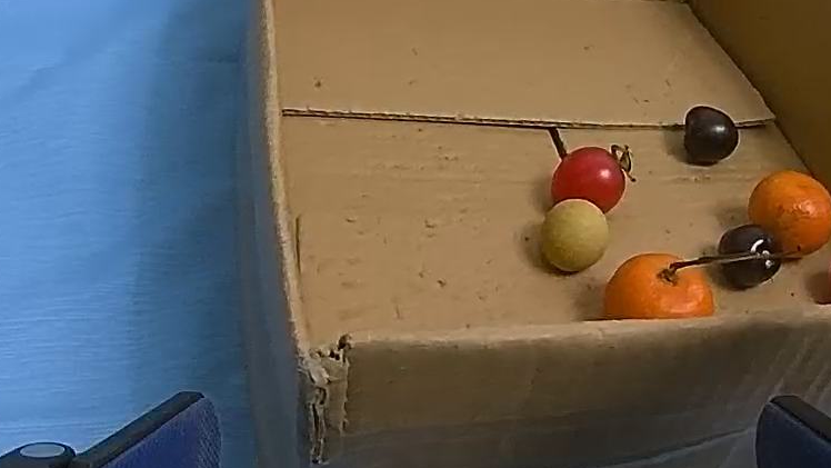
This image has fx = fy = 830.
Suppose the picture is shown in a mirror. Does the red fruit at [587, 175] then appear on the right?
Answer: no
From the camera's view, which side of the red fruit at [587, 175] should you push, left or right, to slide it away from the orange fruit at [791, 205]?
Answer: right
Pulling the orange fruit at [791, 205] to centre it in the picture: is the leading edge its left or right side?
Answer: left
